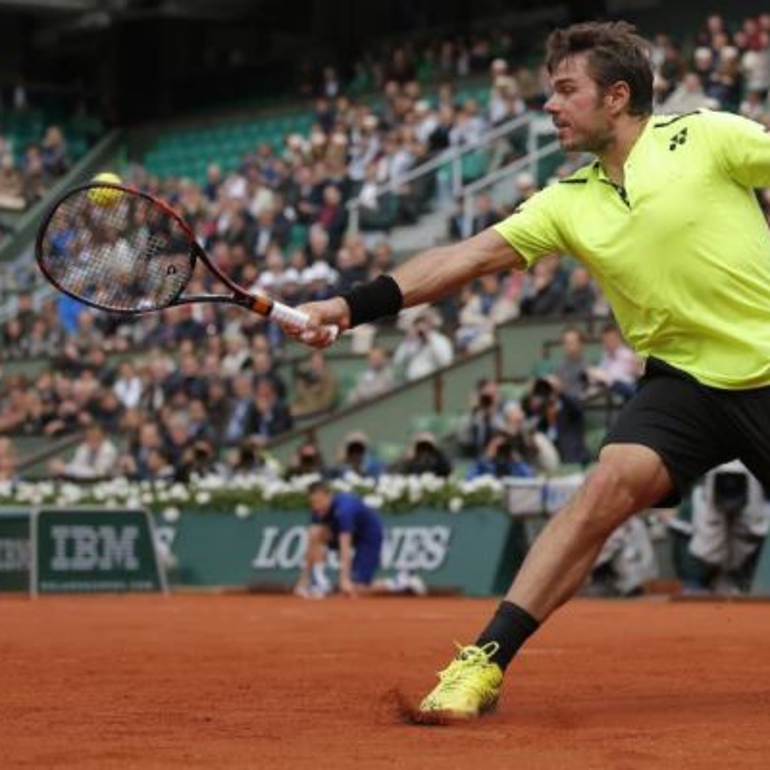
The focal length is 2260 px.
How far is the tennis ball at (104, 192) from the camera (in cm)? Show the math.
Opposite edges: (105, 171), (105, 207)
Actual size ≈ 14.2 cm
Size in pixels = 207 − 171 = 36 px
Distance from the camera = focal length × actual size / size in pixels = 2260 × 14.2 / 36 = 891.4 cm
